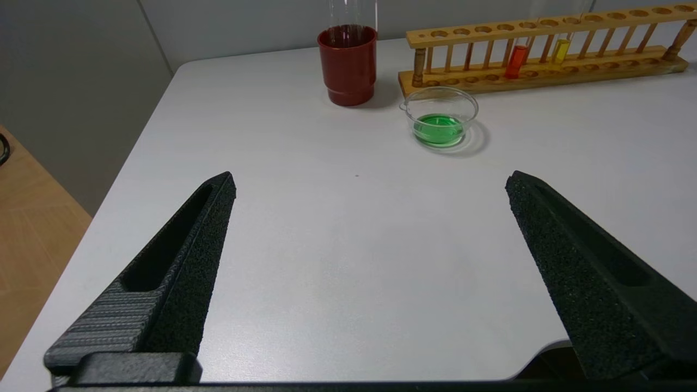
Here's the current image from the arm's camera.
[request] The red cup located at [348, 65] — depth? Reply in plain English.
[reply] The z-distance from the camera to the red cup located at [348, 65] is 0.466 m.
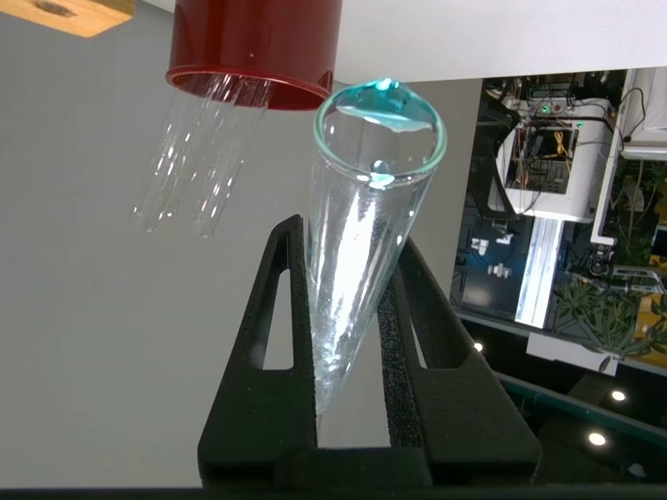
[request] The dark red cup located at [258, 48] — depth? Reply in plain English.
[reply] The z-distance from the camera to the dark red cup located at [258, 48] is 0.183 m.
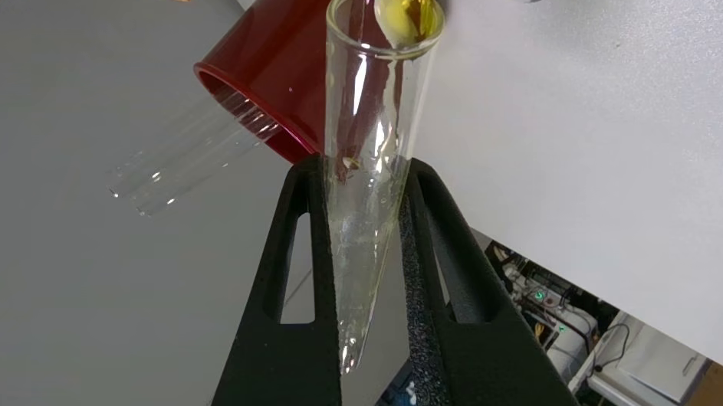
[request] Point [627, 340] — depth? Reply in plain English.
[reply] The z-distance from the camera to point [627, 340] is 2.477 m.
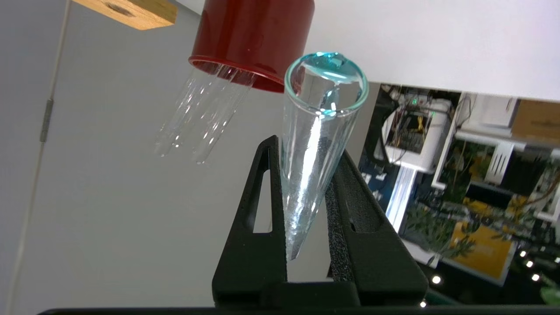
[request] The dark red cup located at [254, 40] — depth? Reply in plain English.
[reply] The z-distance from the camera to the dark red cup located at [254, 40] is 0.179 m.
